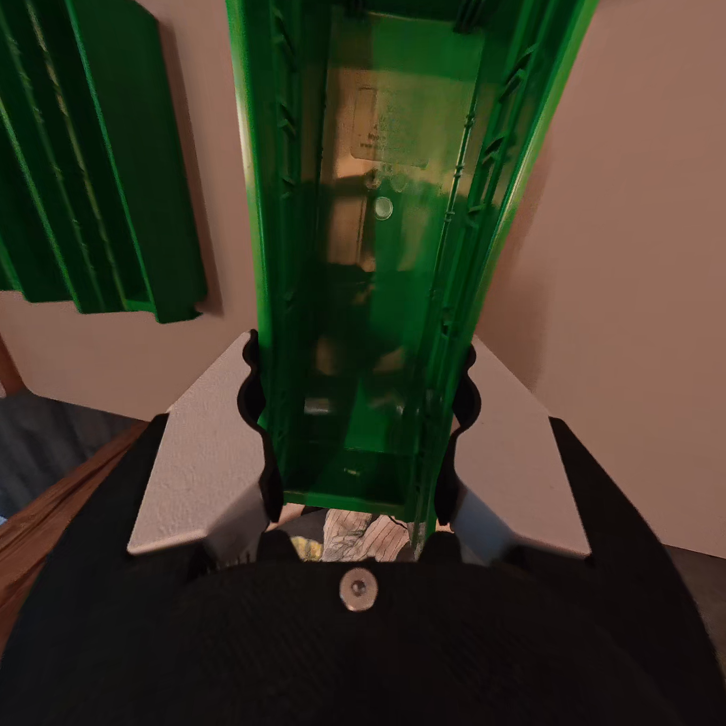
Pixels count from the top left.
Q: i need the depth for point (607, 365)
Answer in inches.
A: Depth: 14.2 in.
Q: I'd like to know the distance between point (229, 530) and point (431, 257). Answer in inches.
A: 6.6 in
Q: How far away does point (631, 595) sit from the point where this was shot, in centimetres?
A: Close to 5.4 cm.
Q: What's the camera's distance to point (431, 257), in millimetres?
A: Its depth is about 187 mm.
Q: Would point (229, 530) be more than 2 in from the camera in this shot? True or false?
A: true
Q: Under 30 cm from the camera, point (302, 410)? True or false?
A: true
